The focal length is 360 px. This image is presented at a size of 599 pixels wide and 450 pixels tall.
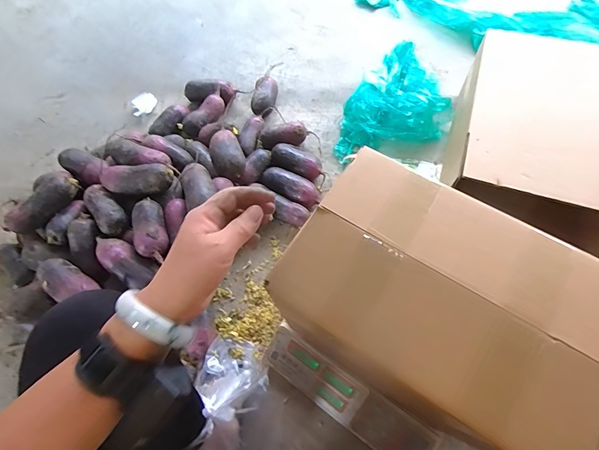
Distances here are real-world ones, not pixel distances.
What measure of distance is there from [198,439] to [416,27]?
116.4 centimetres

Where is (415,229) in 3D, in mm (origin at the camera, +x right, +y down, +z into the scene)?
(118, 3, 372)

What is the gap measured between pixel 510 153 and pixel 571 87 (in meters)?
0.236

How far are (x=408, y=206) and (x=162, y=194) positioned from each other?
1.777 feet

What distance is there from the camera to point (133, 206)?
0.702 meters

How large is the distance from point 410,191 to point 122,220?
56.9cm

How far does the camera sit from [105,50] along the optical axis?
110.3cm

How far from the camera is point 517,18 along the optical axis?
0.998m

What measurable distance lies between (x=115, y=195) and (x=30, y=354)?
1.356 feet

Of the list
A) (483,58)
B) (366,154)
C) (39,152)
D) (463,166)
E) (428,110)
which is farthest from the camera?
(39,152)

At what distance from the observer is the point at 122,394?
302mm

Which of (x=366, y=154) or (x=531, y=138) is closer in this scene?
(x=366, y=154)

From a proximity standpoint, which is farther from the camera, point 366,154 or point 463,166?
point 463,166

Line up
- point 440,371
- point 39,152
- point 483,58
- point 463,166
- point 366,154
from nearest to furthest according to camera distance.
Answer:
point 440,371
point 366,154
point 463,166
point 483,58
point 39,152

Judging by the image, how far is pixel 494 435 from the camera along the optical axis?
0.323 meters

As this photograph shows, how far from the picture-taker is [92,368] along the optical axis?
0.288m

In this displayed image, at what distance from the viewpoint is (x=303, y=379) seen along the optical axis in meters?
0.683

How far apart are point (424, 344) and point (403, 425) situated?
36.0 centimetres

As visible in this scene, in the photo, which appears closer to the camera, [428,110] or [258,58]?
[428,110]

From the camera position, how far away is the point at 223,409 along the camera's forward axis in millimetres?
576

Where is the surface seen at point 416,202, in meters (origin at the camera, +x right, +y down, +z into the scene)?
(0.124, -0.026, 0.386)

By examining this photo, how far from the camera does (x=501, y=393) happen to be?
0.328 m

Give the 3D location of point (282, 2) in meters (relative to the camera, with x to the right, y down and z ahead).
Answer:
(-0.054, -0.723, 1.106)
